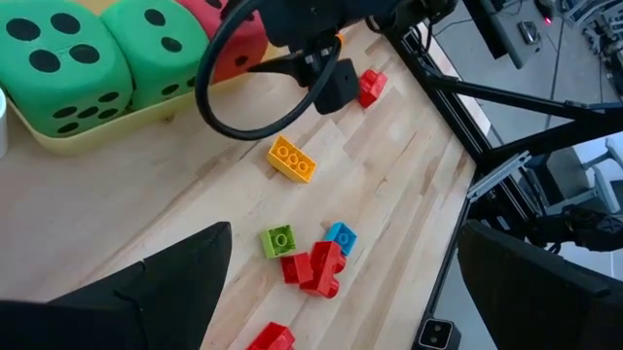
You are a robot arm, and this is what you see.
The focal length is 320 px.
Can you measure the blue block @ x=341, y=233 to the green block @ x=277, y=237 (inches)? Number only. -> 3.5
I'm about to grab the green block @ x=277, y=237. How wide is it (inches)? Number only. -> 1.4
How long would a straight line from the yellow block @ x=286, y=157 to the die @ x=65, y=79 be (inches)? Number only. -> 9.1
Which object lies further away from the lens, the green block @ x=277, y=237 or the die @ x=65, y=79? -> green block
